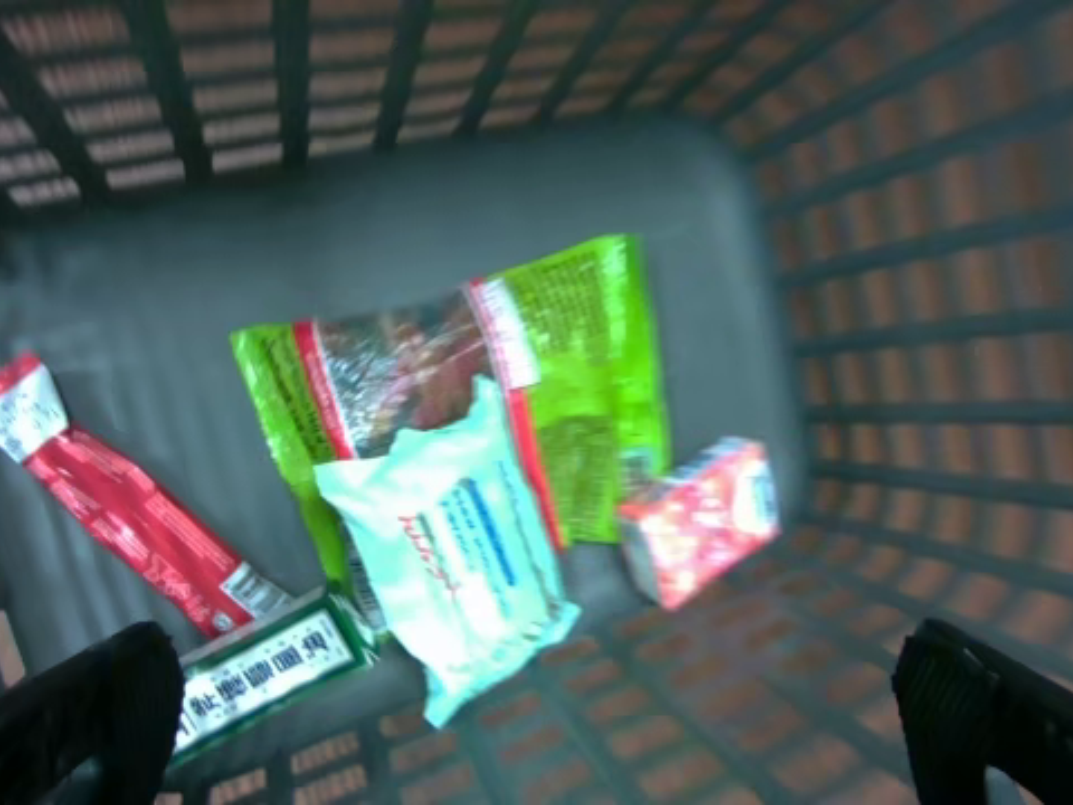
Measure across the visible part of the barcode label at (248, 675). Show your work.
Real size ≈ 2.3 cm
Opposite edges: (237, 653), (265, 706)
Apparent size = √((265 − 237)² + (706 − 653)²) = 60 px
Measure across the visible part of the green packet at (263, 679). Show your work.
Real size ≈ 3.3 cm
Opposite edges: (238, 629), (278, 709)
Apparent size = √((278 − 238)² + (709 − 629)²) = 89 px
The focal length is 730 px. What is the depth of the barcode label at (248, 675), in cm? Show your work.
Depth = focal length × real size / apparent size = 730 × 2.3 / 60 = 28.0 cm
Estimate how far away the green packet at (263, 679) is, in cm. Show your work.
Depth = focal length × real size / apparent size = 730 × 3.3 / 89 = 27.1 cm
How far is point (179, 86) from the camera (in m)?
0.210
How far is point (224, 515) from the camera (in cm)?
29.3
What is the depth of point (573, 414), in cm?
31.3
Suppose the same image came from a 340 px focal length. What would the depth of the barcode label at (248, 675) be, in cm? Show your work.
Depth = focal length × real size / apparent size = 340 × 2.3 / 60 = 13.0 cm
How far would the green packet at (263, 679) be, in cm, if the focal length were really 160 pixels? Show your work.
Depth = focal length × real size / apparent size = 160 × 3.3 / 89 = 5.9 cm
